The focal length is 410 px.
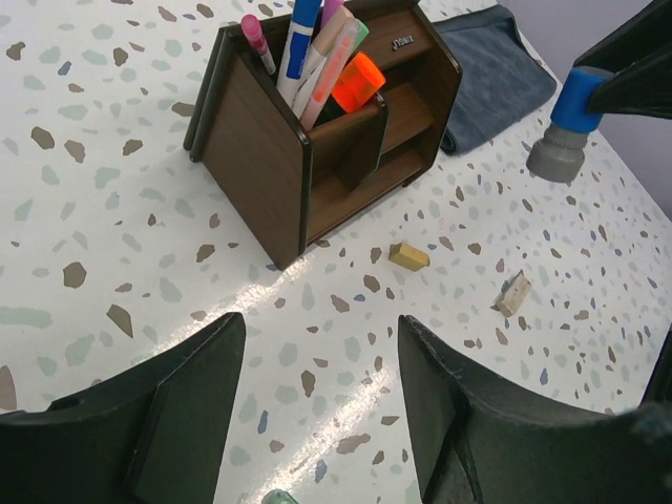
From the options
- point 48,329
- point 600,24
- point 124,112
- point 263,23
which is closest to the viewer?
point 263,23

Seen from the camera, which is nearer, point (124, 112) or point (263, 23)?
point (263, 23)

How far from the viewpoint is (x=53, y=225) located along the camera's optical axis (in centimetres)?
29.1

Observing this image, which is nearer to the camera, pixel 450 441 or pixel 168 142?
pixel 450 441

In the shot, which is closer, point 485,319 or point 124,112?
point 124,112

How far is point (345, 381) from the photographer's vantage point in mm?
344

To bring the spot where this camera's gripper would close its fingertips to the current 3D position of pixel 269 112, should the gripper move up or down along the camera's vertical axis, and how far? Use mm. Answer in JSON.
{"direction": "up", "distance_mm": 112}

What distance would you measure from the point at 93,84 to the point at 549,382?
0.527m

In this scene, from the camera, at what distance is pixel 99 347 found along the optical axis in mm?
277

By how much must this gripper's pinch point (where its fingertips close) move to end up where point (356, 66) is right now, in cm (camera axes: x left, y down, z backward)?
(-1.7, -14.9, -12.0)

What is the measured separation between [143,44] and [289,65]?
0.200 m

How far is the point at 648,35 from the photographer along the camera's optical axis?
9.03 inches

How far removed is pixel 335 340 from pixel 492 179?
312 mm

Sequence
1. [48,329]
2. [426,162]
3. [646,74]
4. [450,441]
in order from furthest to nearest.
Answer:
[426,162] → [48,329] → [646,74] → [450,441]

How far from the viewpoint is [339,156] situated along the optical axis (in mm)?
333

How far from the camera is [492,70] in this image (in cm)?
59.3

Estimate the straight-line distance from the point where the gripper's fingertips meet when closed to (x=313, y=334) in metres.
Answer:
0.203

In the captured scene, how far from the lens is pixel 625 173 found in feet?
2.226

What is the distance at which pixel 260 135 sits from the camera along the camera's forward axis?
0.888ft

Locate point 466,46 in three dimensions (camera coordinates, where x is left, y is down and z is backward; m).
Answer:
(-0.178, -0.300, -0.584)

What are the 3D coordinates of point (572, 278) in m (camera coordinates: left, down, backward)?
(-0.295, 0.030, -0.521)

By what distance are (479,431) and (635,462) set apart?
0.031 meters

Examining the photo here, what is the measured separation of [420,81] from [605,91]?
17.9 cm

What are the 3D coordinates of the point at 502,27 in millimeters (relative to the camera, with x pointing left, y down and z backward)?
(-253, -360, -641)

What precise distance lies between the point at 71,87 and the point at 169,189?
0.115 meters

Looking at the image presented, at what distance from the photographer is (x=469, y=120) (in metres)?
0.522

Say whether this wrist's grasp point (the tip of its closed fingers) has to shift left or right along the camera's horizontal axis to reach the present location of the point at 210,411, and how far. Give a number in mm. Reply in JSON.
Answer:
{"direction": "left", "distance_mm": 27}
